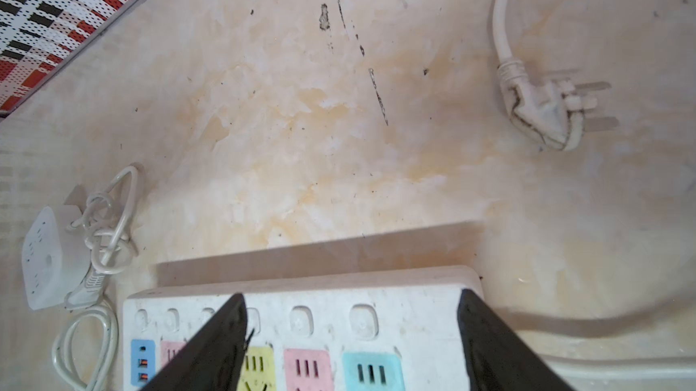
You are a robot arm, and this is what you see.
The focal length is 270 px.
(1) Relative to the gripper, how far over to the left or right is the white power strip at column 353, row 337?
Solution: Right: 0.3 centimeters.
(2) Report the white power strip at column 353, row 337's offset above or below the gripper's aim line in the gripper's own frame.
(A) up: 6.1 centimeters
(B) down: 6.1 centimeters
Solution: (B) down: 6.1 centimeters
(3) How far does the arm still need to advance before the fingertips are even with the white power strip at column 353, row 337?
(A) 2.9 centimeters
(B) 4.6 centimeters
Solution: (A) 2.9 centimeters
